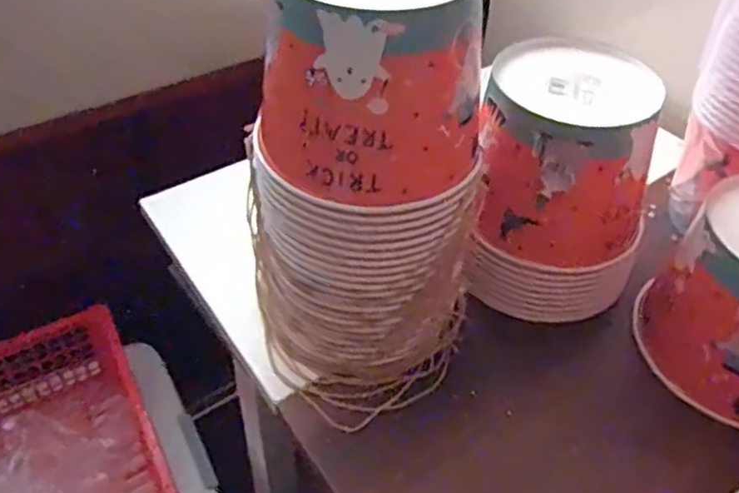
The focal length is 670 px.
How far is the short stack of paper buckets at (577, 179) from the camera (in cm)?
55.3
